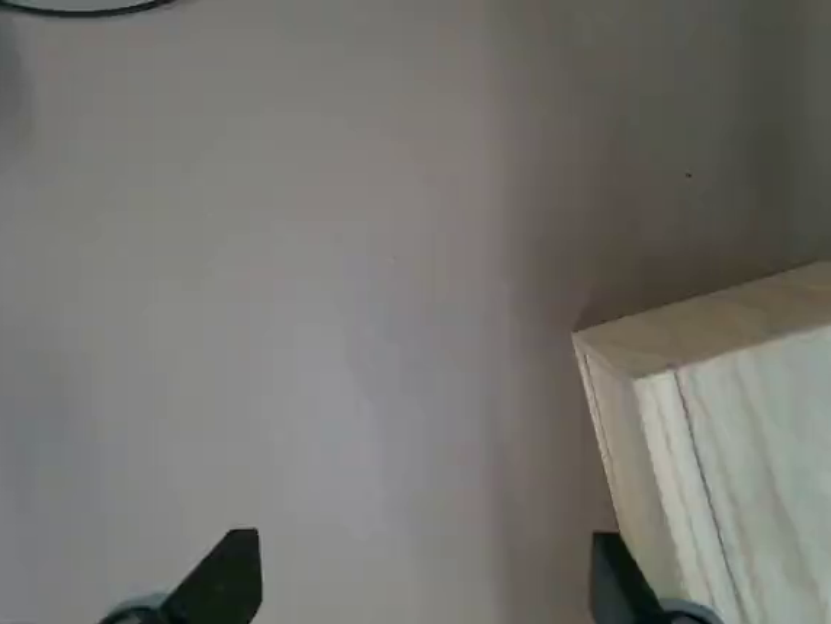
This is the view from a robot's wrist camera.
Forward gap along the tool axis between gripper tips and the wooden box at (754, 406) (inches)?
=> 8.8
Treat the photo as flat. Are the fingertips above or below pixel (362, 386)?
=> below
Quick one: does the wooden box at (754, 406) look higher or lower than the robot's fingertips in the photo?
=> higher
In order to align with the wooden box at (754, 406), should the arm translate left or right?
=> right
